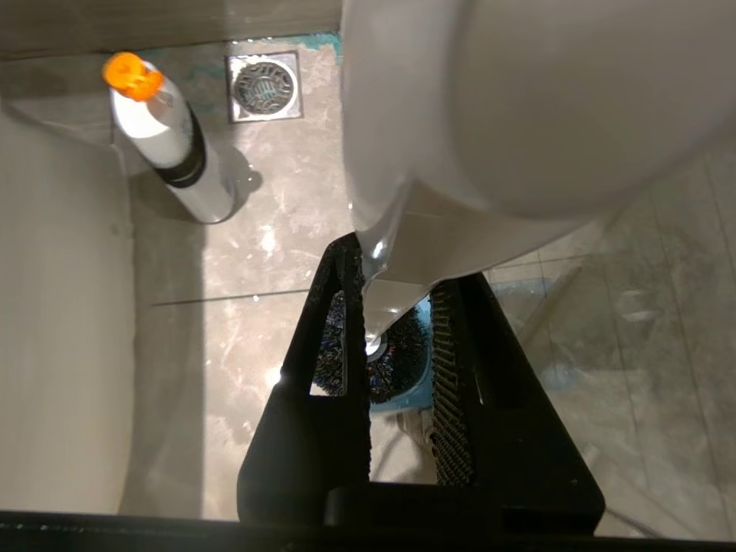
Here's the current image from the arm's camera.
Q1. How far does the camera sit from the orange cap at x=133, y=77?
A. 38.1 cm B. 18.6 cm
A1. A

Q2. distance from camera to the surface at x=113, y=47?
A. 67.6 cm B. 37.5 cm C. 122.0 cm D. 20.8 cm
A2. A

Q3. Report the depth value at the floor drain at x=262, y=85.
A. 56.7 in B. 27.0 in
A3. B

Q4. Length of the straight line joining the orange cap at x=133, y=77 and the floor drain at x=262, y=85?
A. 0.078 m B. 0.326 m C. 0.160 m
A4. B

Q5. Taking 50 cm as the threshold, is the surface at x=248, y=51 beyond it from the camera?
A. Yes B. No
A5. A

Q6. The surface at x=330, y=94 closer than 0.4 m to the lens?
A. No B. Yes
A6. A

